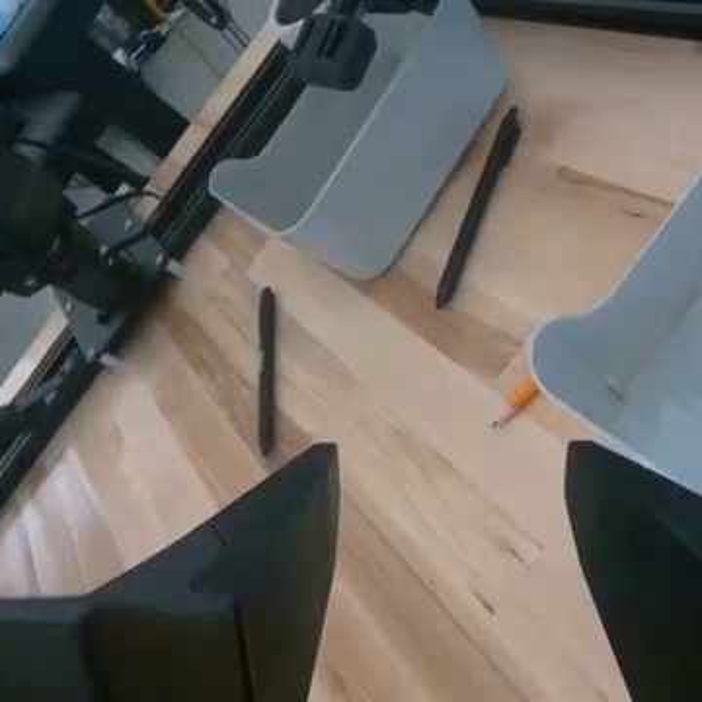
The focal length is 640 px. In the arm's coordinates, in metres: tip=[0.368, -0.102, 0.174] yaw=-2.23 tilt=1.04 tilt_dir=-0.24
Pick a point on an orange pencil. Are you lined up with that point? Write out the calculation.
Orange pencil: at (521, 396)
Where the gripper would land if lowered straight down: (693, 615)
Error right in the image ≈ -0.058 m
Error up in the image ≈ 0.109 m
Image right, in the arm's axes = (cos(yaw), sin(yaw)) = (cos(-2.23), sin(-2.23)) = (-0.612, -0.790)
Image up, in the arm's axes = (-sin(yaw), cos(yaw)) = (0.790, -0.612)
Move = error right × image right + error up × image up = -0.058 × (-0.612, -0.790) + 0.109 × (0.790, -0.612) = (0.122, -0.021) m
New position = tip + move = (0.368, -0.102) + (0.122, -0.021) = (0.490, -0.123) m
Distance to move = √(0.122² + (-0.021)²) = 0.124 m
Lined up (within 0.02 m)? 0.124 ≥ 0.02, so no
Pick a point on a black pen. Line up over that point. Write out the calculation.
Black pen: at (509, 129)
Where the gripper would land if lowered straight down: (693, 615)
Error right in the image ≈ -0.042 m
Error up in the image ≈ 0.293 m
Image right, in the arm's axes = (cos(yaw), sin(yaw)) = (cos(-2.23), sin(-2.23)) = (-0.612, -0.790)
Image up, in the arm's axes = (-sin(yaw), cos(yaw)) = (0.790, -0.612)
Move = error right × image right + error up × image up = -0.042 × (-0.612, -0.790) + 0.293 × (0.790, -0.612) = (0.257, -0.146) m
New position = tip + move = (0.368, -0.102) + (0.257, -0.146) = (0.625, -0.248) m
Distance to move = √(0.257² + (-0.146)²) = 0.296 m
Lined up already (within 0.02 m)? 0.296 ≥ 0.02, so no
